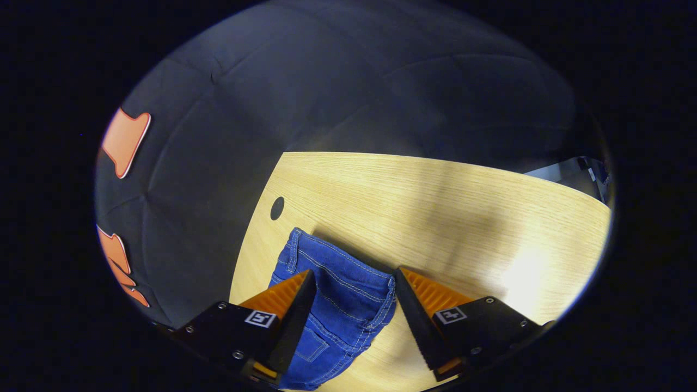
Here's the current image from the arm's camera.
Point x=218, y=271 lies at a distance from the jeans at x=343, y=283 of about 403 mm.
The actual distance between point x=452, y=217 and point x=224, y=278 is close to 533 mm.
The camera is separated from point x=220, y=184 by 333 mm.
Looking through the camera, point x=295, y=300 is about 90 mm away.
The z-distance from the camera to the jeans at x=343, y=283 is 144 mm.
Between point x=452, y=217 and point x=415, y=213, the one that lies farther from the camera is point x=415, y=213.
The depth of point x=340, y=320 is 127 mm.
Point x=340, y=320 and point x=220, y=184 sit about 402 mm from each other.
